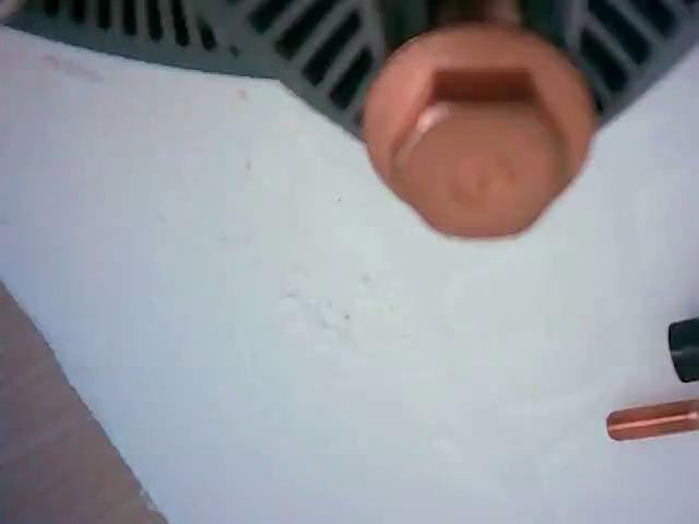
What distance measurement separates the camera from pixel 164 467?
0.233 m

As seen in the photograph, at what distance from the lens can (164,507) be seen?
0.228 meters

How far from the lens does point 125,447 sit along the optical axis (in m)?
0.234

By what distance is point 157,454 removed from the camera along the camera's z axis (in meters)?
0.235
